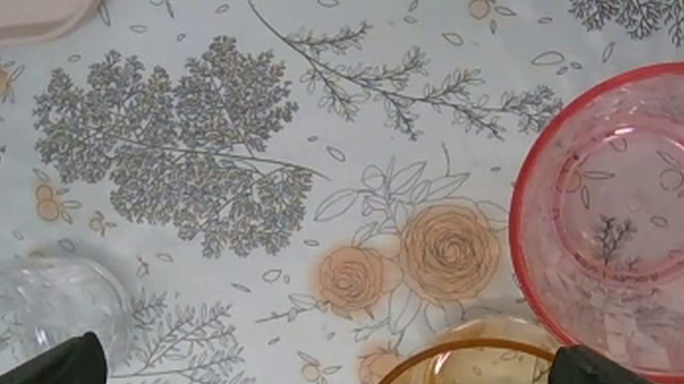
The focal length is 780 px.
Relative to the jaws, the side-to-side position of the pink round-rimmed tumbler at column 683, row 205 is 12.7 cm right.
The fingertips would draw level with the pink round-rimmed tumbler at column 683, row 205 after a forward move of 11.5 cm.
